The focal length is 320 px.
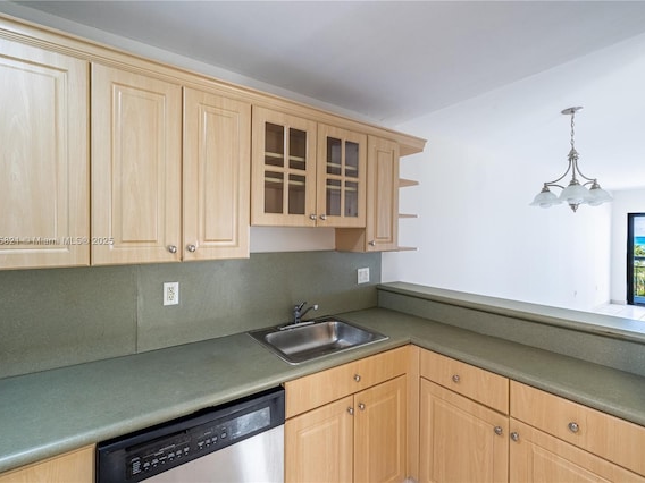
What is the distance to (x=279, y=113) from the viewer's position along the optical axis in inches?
64.1

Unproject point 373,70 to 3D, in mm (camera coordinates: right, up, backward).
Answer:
(284, 955, -1777)

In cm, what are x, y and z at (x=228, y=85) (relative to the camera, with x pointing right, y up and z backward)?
(-42, 71, -146)

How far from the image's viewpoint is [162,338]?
159 centimetres

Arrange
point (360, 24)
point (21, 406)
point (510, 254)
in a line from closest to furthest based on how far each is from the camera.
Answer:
point (21, 406) → point (360, 24) → point (510, 254)

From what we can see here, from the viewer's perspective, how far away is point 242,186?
1.53 metres

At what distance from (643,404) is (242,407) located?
1419 millimetres

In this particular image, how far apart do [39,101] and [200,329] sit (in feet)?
3.75

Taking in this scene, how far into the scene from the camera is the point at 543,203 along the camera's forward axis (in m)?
2.80

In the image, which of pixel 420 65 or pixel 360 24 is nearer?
pixel 360 24

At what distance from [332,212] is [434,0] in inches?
42.0

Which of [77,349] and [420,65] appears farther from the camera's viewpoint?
[420,65]

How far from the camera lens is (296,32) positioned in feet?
4.76

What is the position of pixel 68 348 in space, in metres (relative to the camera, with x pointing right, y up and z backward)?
(-1.07, -0.45, -1.38)

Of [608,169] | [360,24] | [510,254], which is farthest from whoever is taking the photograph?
[608,169]

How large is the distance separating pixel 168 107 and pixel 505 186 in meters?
3.69

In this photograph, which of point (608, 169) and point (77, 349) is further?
point (608, 169)

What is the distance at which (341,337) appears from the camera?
2.04 m

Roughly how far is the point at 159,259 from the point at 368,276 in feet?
4.87

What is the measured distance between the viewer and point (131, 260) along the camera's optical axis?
4.18 feet

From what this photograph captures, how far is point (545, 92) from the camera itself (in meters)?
2.08

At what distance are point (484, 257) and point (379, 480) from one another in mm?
2561

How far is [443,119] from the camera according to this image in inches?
103
